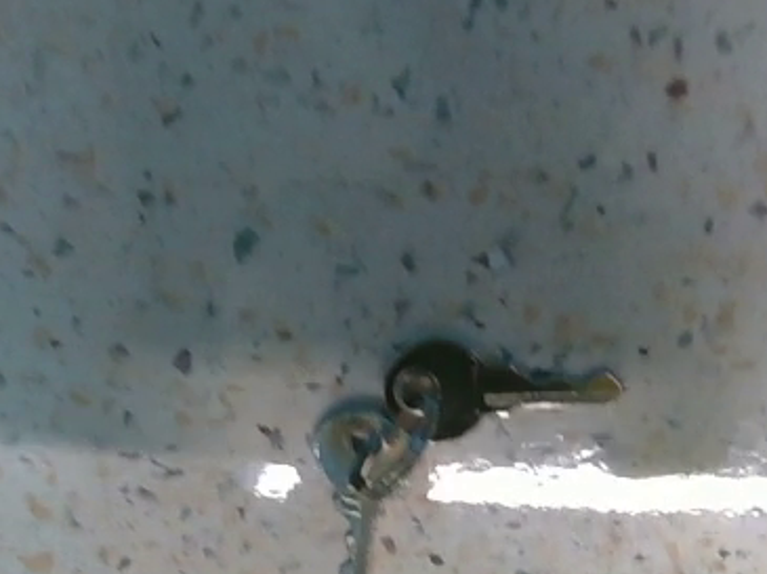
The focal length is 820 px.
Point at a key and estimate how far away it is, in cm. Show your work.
Position in the image: (444, 371)
Edge pixels: (385, 390), (620, 390)
Size in the image = 620 − 385 = 235 px
Real size ≈ 3.1 cm
Depth = focal length × real size / size in the image = 820 × 3.1 / 235 = 10.8 cm
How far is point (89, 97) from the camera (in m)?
0.096
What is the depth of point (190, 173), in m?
0.099
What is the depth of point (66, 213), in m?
0.102
